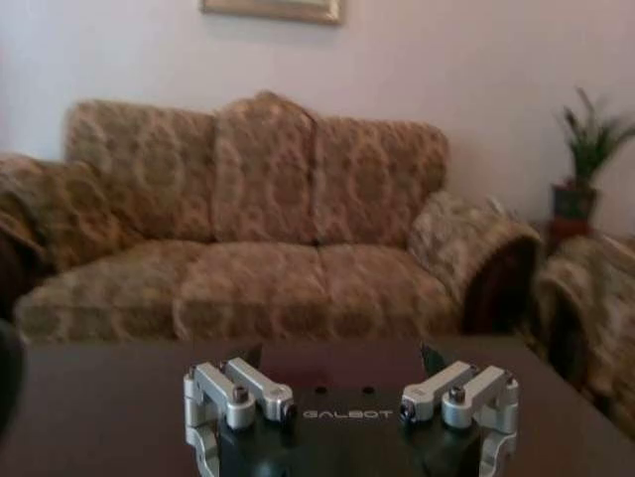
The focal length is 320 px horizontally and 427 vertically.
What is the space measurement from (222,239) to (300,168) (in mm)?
498

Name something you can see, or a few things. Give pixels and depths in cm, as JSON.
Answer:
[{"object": "table", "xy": [99, 417], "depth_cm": 59.0}]

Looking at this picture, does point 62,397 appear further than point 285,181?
No

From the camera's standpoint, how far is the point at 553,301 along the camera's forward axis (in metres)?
1.165

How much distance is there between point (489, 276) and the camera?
125.2cm

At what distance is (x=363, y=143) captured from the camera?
5.709 ft

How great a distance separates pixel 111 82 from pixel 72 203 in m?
0.813

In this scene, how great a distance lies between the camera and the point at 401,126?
1786 mm

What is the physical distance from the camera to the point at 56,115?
6.132ft

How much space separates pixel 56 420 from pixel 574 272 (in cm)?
140.8

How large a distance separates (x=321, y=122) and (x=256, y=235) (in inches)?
22.74

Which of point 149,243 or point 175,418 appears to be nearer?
point 175,418

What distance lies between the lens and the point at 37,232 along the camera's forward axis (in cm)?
122.7

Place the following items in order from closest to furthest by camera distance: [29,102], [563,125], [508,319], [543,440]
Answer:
1. [543,440]
2. [508,319]
3. [29,102]
4. [563,125]

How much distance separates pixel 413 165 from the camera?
176.2 centimetres

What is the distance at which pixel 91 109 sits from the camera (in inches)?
63.82

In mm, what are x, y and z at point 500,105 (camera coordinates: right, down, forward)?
(1164, -660, 2068)

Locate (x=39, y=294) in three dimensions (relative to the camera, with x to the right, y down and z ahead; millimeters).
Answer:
(-995, 138, 1141)
